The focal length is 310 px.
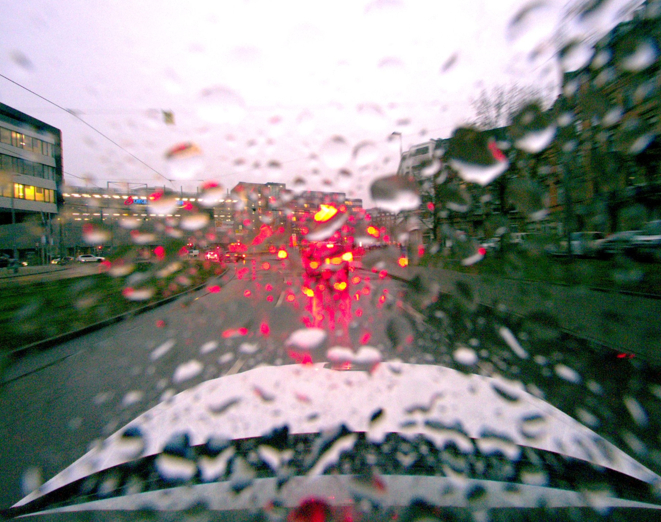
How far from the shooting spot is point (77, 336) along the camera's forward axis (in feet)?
19.0

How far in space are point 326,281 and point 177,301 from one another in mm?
5897

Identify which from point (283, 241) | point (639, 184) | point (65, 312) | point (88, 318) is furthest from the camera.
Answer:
point (283, 241)

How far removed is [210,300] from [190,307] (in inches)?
54.2

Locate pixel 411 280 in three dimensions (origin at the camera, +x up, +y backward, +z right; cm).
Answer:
(-78, -1286, 348)

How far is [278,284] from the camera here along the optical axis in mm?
47449

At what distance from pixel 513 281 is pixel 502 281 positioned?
330 mm

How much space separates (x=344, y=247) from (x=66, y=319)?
9283 mm

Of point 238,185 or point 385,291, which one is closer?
point 385,291

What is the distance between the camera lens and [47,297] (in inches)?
442

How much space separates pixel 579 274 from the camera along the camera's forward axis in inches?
374

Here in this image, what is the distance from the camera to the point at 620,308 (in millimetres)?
5581

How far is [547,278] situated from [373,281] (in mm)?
6479

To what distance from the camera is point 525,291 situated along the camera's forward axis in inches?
317

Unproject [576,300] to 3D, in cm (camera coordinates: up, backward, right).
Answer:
(-85, -657, 547)

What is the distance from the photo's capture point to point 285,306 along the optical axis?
834 centimetres

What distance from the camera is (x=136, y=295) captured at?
10.2 m

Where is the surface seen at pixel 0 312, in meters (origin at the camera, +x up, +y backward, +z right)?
(-1.28, -8.41, -8.55)

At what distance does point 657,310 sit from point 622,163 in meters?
31.2

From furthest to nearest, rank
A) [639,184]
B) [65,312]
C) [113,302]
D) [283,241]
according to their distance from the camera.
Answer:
[283,241], [639,184], [113,302], [65,312]

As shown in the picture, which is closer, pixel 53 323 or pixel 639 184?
pixel 53 323

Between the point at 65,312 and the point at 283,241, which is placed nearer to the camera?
the point at 65,312

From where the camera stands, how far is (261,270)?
6907cm
